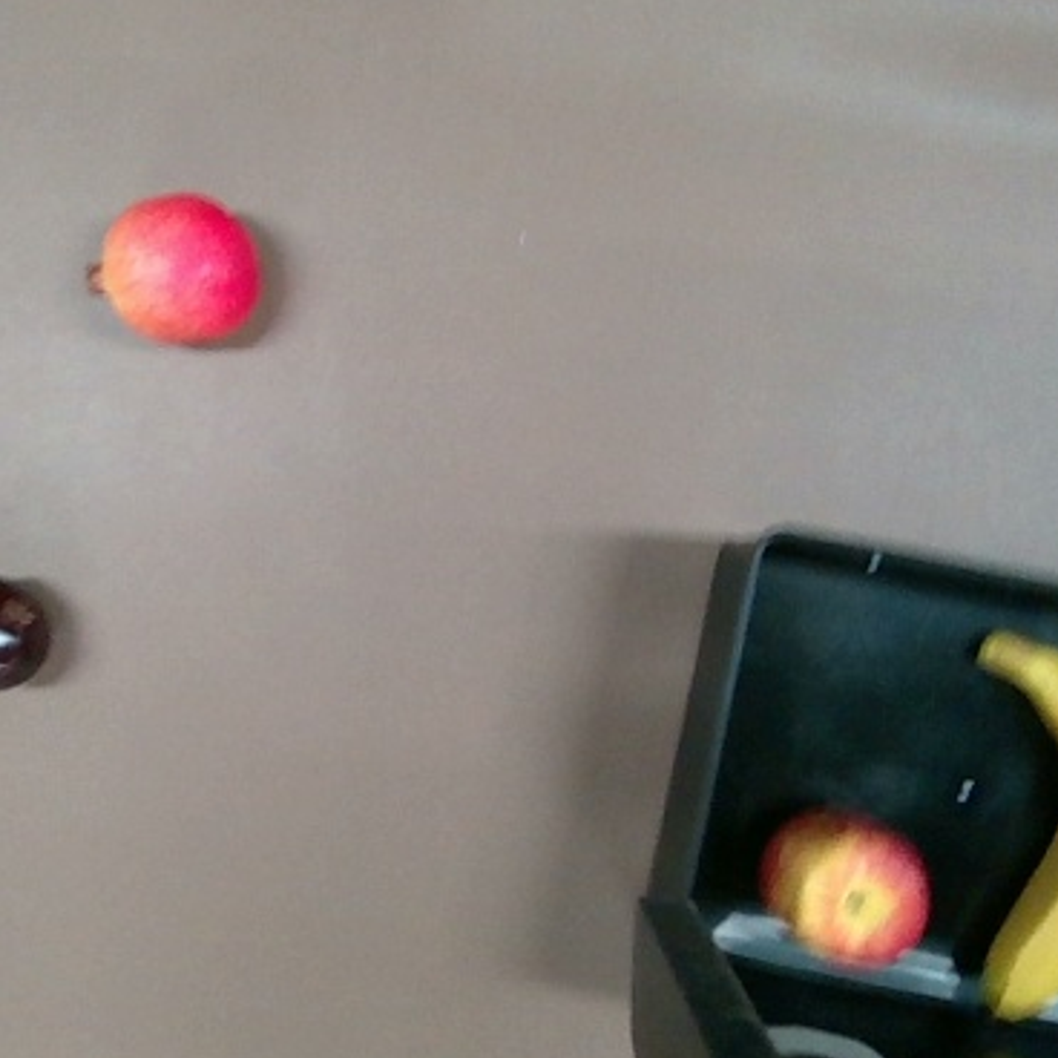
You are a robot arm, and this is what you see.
Prompt: Approaching the red fruit at (182, 274) to sweep it over to the apple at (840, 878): come at it from the right or left, in camera terms?
A. right
B. left
Response: B

Prompt: To stack the red fruit at (182, 274) on top of the apple, which way across the picture must the red fruit at (182, 274) be moved, left or right?
A. right
B. left
Response: A

Prompt: Cropping slivers off the image's upper edge, which object is lost sooner, the apple or the red fruit at (182, 274)?
A. the apple
B. the red fruit
Response: B

Prompt: Pulling a blind down over this picture from the top, which disappears first: the apple or the red fruit at (182, 274)?
A. the apple
B. the red fruit
Response: B

